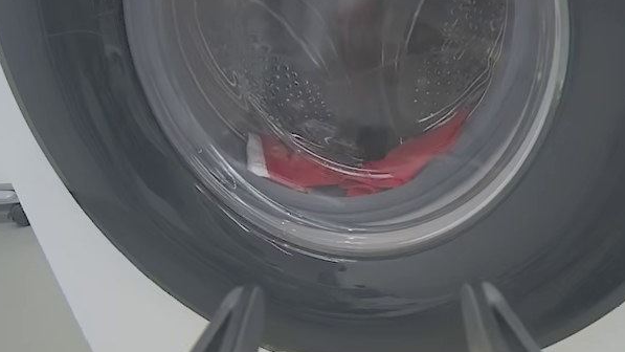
Which is the closer of the two, point (341, 138) or point (518, 26)? Answer in a sentence.
Point (518, 26) is the nearer one.
Let me know the depth of point (347, 297). Give it in centimeters. Answer in a sentence.
I'd say 40.5 cm.
How far off is point (159, 86) from whoever took this picture? Give it in centimeters. Tell me briefly.
Looks like 42.6 cm.
